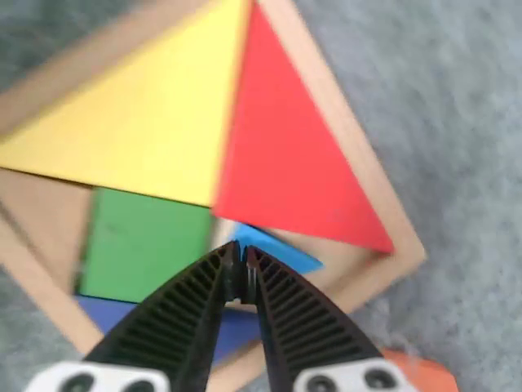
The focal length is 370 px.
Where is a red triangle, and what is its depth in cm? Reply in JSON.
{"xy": [285, 171], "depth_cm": 12.6}
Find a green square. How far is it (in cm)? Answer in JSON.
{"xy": [143, 246], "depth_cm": 12.0}
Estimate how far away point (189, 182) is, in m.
0.120
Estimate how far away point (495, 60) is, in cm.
14.3
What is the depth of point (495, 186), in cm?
15.2
